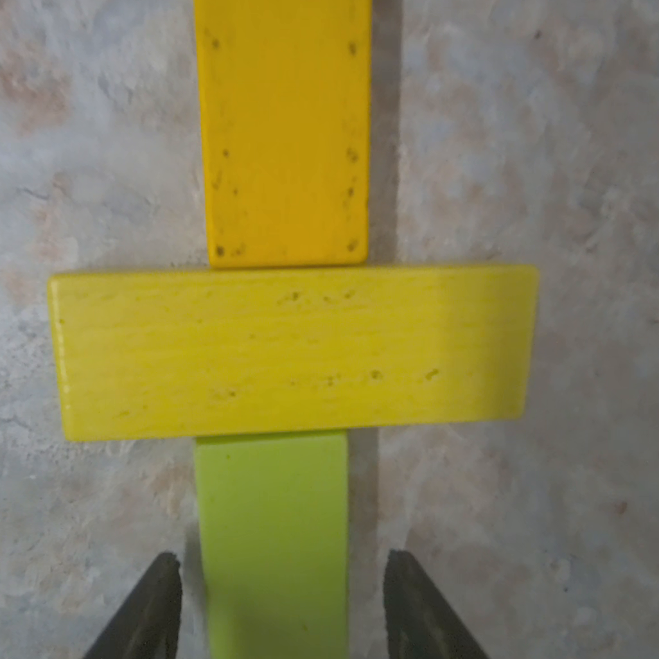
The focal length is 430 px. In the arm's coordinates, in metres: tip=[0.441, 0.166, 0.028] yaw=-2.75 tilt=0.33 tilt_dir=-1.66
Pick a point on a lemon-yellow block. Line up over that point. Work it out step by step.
Lemon-yellow block: pixel (272, 351)
Spot straight below the gripper: (284, 570)
Error right in the picture ≈ -0.003 m
Error up in the picture ≈ 0.048 m
Picture right, in the arm's axes = (cos(yaw), sin(yaw)) = (cos(-2.75), sin(-2.75)) = (-0.924, -0.382)
Picture up, in the arm's axes = (-sin(yaw), cos(yaw)) = (0.382, -0.924)
Move = error right × picture right + error up × picture up = -0.003 × (-0.924, -0.382) + 0.048 × (0.382, -0.924) = (0.021, -0.043) m
New position = tip + move = (0.441, 0.166) + (0.021, -0.043) = (0.462, 0.123) m
Length of the move = √(0.021² + (-0.043)²) = 0.048 m
Lined up to begin with (within 0.02 m)? 0.048 ≥ 0.02, so no
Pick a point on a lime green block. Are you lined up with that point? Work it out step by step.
Lime green block: pixel (272, 482)
Spot straight below the gripper: (284, 570)
Error right in the picture ≈ -0.004 m
Error up in the picture ≈ 0.024 m
Picture right, in the arm's axes = (cos(yaw), sin(yaw)) = (cos(-2.75), sin(-2.75)) = (-0.924, -0.382)
Picture up, in the arm's axes = (-sin(yaw), cos(yaw)) = (0.382, -0.924)
Move = error right × picture right + error up × picture up = -0.004 × (-0.924, -0.382) + 0.024 × (0.382, -0.924) = (0.013, -0.021) m
New position = tip + move = (0.441, 0.166) + (0.013, -0.021) = (0.454, 0.145) m
Length of the move = √(0.013² + (-0.021)²) = 0.025 m
Lined up (within 0.02 m)? 0.025 ≥ 0.02, so no
